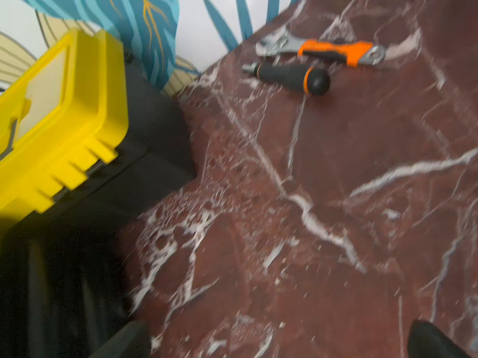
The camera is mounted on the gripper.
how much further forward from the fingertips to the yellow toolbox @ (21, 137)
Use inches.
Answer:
Close to 8.4 inches.
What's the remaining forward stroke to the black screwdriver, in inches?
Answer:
Looks like 12.3 inches.
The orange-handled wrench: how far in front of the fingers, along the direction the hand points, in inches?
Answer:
It's 13.4 inches.
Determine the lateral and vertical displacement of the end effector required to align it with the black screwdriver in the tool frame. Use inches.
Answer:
Shift it 0.6 inches right and 1.6 inches up.
